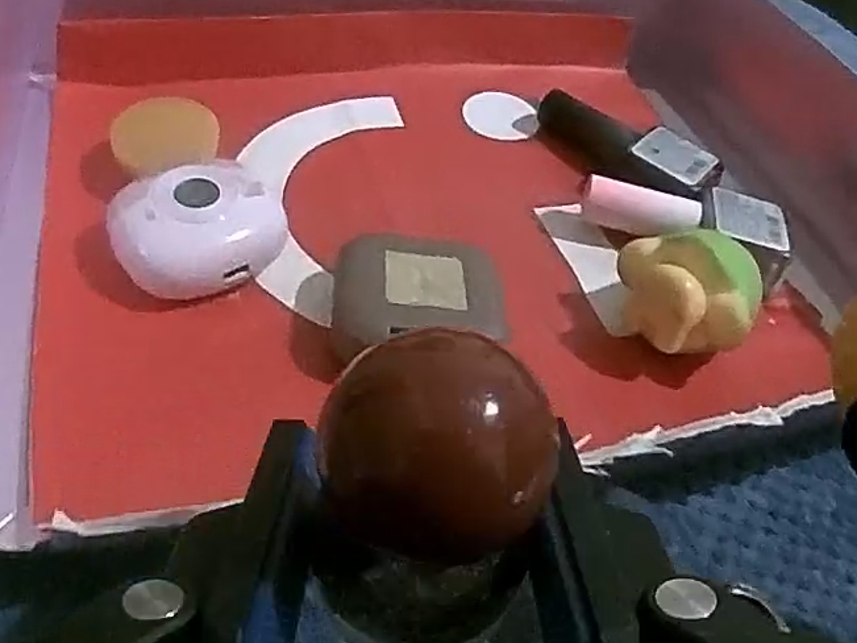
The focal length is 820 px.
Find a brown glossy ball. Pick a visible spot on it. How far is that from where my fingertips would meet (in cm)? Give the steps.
Where the fingertips would meet: at (410, 449), depth ≈ 13.1 cm
Brown glossy ball: at (437, 439), depth ≈ 7.8 cm
Forward = object depth − fingertip depth = 7.8 − 13.1 = -5.3 cm
Right of the fingertips ≈ 0.3 cm
Down from the fingertips ≈ -1.5 cm
Distance = √(forward² + right² + down²) = √((-5.3)² + 0.3² + (-1.5)²) = 5.5 cm
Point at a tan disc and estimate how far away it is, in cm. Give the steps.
Location: (159, 135)
Opposite edges: (110, 147), (216, 119)
Apparent size = √((216 − 110)² + (147 − 119)²) = 110 px
True size ≈ 3.7 cm
Distance from the camera = focal length × true size ÷ apparent size = 820 × 3.7 ÷ 110 = 27.6 cm
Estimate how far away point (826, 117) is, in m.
0.297
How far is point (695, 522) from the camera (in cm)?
19.9
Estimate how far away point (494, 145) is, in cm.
31.9
